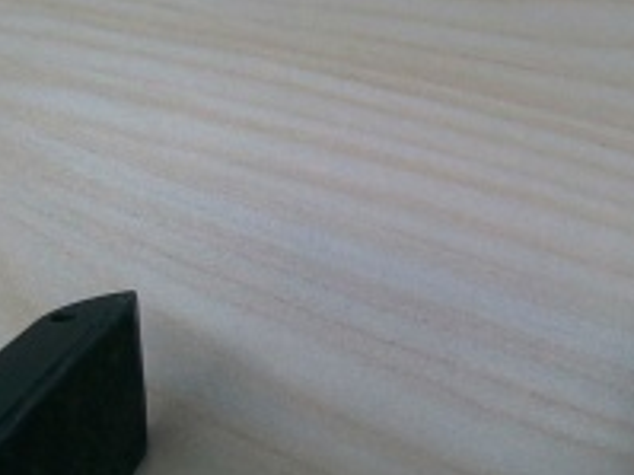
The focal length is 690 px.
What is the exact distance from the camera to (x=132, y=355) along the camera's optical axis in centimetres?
8.6

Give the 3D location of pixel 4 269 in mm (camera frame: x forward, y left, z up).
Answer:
(117, 51, -5)

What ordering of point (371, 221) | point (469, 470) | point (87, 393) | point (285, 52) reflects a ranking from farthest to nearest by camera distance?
point (285, 52) → point (371, 221) → point (469, 470) → point (87, 393)

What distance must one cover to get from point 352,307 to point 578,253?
39 millimetres

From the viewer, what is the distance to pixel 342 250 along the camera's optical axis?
115 mm

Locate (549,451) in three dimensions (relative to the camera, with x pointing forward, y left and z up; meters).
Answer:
(0.095, -0.033, -0.031)

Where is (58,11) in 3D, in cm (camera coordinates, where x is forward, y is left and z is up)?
(15.0, 5.3, 4.7)

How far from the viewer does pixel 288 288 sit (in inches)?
4.41

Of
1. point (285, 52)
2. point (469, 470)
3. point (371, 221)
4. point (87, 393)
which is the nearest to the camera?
point (87, 393)

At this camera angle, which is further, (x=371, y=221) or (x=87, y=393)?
(x=371, y=221)

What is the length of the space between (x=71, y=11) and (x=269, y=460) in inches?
4.12

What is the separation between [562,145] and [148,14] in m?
0.088

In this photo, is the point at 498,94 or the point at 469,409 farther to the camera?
the point at 498,94

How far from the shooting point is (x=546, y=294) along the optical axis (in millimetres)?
109

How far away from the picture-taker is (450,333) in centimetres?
10.6

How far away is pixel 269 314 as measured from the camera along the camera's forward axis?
0.110 meters

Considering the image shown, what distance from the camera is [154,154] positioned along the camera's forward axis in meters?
0.128

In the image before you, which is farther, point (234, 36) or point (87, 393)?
point (234, 36)

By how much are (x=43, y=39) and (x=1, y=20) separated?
1.1cm

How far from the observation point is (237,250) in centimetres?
11.6

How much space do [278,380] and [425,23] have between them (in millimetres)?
82

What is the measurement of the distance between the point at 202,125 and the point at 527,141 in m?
0.060

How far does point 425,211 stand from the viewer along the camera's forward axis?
0.118 meters
